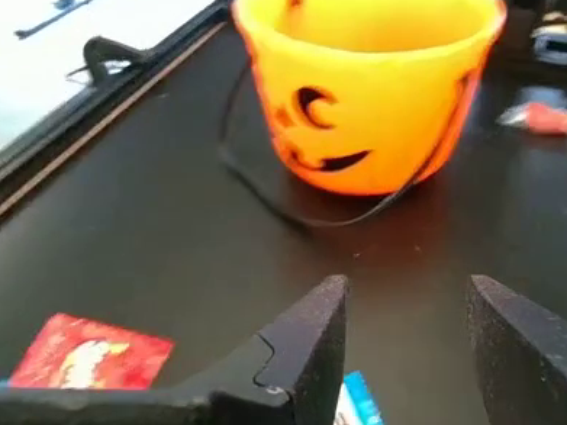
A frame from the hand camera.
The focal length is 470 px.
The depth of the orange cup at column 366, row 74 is 26.5 cm.
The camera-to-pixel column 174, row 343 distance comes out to 30.0 cm.
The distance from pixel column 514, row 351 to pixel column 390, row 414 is 20.5 cm.
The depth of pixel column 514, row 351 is 7.1 cm.
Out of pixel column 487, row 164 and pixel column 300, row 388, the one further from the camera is pixel column 487, row 164.
